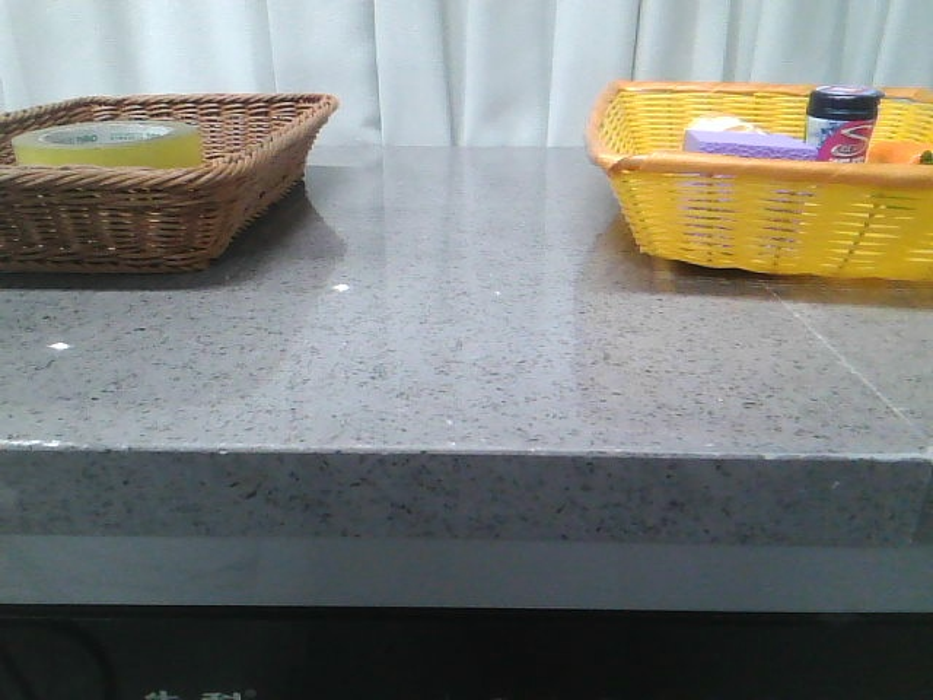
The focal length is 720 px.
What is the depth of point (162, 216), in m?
0.380
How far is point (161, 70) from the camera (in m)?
0.828
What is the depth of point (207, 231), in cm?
40.0
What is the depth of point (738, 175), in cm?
34.1
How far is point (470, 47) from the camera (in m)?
0.795
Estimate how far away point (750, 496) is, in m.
0.254
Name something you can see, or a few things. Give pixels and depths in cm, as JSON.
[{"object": "brown wicker basket", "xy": [54, 218], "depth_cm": 38.1}, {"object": "purple foam block", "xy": [707, 143], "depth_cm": 38.7}, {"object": "dark lidded gum jar", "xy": [838, 117], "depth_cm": 52.2}, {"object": "yellow woven basket", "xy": [748, 213], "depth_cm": 35.9}, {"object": "white curtain", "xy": [398, 73], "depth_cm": 79.8}]
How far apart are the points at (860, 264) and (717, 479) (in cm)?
18.3
